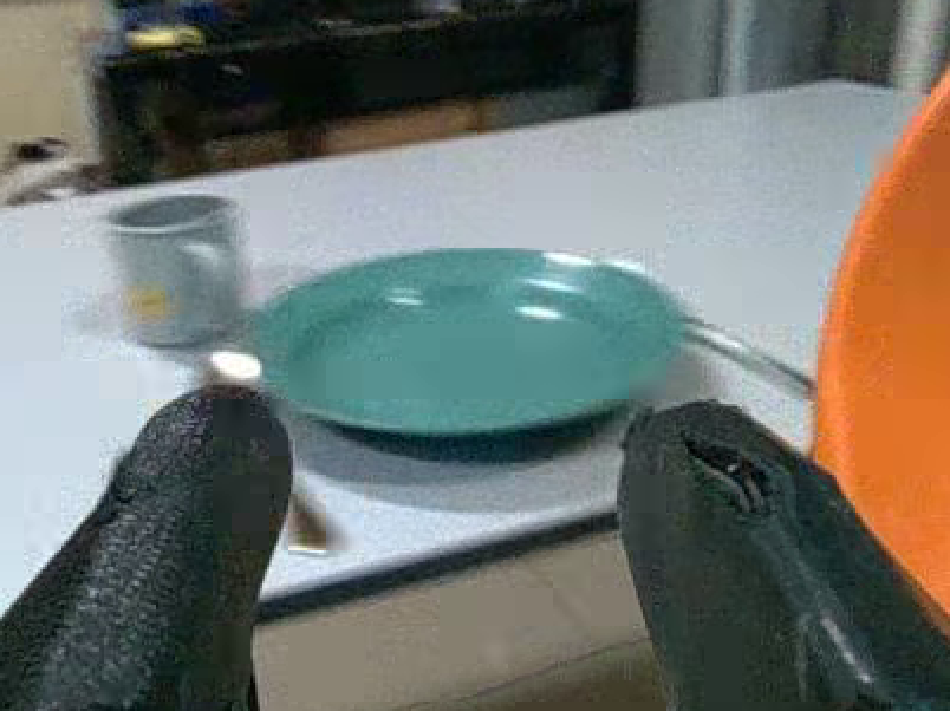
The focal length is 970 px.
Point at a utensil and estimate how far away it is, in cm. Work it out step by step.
Position in the image: (171, 242)
Edge pixels: (120, 275), (240, 265)
Apparent span = √((240 - 120)² + (275 - 265)²) = 120 px
Real span ≈ 7.2 cm
Depth = focal length · real span / apparent span = 970 · 7.2 / 120 = 58.2 cm
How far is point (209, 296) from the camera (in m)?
0.560
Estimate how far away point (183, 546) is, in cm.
6.9
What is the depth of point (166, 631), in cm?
6.3
